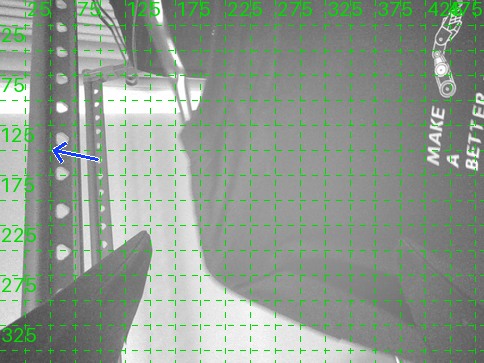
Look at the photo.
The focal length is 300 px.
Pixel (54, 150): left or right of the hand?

left

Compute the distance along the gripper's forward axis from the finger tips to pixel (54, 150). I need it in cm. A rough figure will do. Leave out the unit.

28

